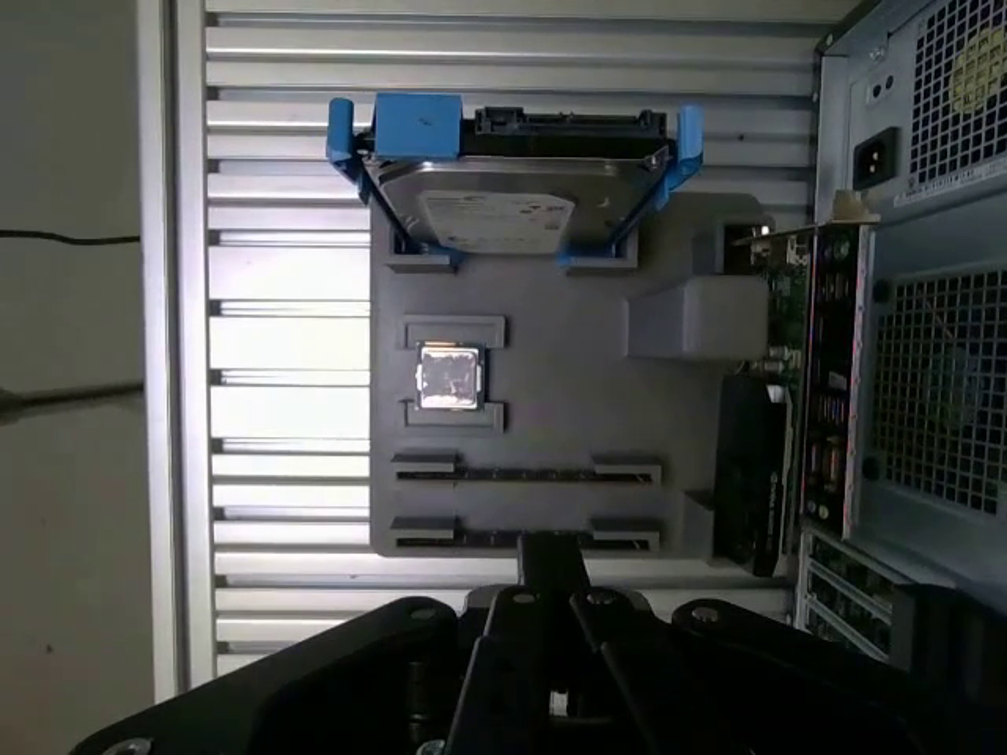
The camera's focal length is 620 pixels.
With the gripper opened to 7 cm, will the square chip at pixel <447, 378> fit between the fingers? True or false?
true
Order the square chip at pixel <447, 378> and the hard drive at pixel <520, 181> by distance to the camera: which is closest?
hard drive
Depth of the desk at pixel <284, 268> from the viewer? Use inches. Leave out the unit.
13.8
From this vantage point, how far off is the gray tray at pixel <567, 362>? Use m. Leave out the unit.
0.346
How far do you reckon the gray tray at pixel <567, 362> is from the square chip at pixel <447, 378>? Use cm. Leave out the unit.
6.7
